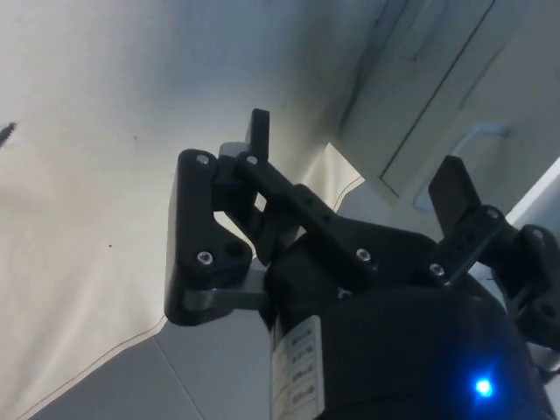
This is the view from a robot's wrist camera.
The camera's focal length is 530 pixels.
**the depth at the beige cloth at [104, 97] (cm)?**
41.0 cm

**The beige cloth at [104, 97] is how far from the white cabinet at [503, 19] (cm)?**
33.4 cm

